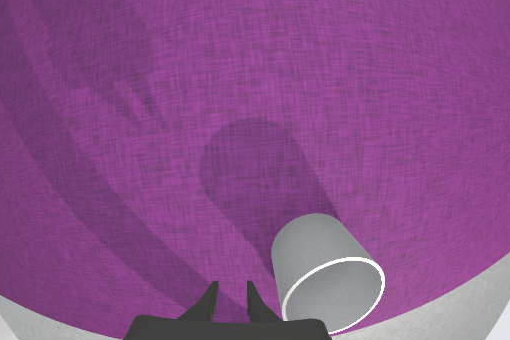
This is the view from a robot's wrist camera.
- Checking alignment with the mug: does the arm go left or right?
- Right.
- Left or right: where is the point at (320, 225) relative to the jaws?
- Right.
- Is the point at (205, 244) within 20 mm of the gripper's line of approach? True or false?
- False.
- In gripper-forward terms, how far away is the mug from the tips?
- Approx. 71 mm.
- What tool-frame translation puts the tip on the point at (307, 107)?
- Right: 70 mm, up: 123 mm, forward: 93 mm.
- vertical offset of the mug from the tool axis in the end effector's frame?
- Down: 69 mm.
